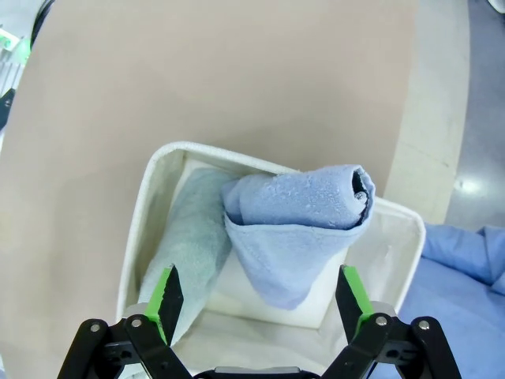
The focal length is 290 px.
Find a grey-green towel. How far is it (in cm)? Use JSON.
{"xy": [185, 245], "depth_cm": 26.9}
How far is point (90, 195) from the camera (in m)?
0.350
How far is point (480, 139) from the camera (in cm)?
143.0
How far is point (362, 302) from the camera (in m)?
0.103
